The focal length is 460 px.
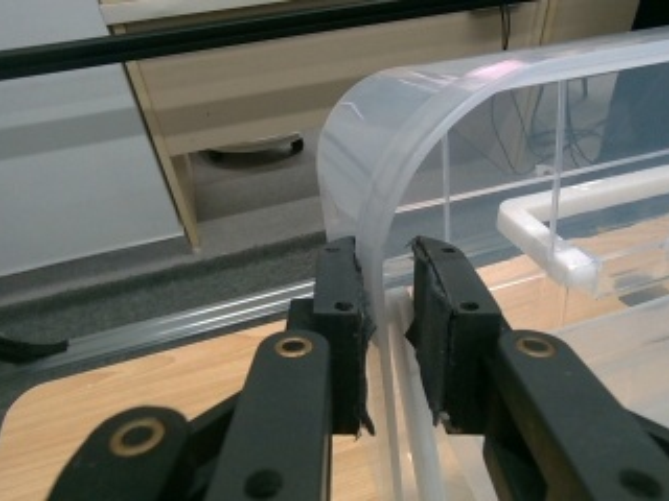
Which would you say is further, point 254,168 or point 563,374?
point 254,168

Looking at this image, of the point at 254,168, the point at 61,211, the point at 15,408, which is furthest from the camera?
the point at 254,168

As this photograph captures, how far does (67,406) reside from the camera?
359mm

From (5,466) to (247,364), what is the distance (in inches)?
7.17

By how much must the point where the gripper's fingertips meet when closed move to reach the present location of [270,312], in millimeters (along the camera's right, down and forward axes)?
(-185, 161, 1129)

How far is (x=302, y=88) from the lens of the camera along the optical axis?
1.280 m

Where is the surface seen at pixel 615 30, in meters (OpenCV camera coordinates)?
(0.917, -0.720, 1.456)

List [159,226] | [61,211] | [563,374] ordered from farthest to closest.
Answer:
[159,226] > [61,211] > [563,374]

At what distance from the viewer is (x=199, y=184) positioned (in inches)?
69.97

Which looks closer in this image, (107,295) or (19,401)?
(19,401)

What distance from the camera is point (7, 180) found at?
3.783 ft

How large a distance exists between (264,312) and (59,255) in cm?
63.7

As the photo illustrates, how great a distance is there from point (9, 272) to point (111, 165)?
459 millimetres

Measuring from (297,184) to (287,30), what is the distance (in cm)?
90.0

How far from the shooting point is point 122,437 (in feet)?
0.186

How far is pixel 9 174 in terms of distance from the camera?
114.5cm

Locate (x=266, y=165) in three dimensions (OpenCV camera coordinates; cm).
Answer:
(-27.5, -34.4, 184.4)

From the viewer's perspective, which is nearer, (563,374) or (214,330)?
(563,374)

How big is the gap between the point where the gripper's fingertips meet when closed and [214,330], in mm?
1160

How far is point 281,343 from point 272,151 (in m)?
1.930

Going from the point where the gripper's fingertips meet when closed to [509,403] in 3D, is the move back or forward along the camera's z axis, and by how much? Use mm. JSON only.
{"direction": "back", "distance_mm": 47}

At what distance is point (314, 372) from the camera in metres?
0.066

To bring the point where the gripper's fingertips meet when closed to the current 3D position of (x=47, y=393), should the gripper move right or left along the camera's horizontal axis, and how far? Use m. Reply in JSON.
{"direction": "left", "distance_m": 0.245}

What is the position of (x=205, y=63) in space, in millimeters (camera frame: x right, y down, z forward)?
(-330, -481, 1165)

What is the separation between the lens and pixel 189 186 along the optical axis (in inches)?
62.99

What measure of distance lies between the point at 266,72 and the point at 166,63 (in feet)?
0.833

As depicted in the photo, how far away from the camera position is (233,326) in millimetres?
1209
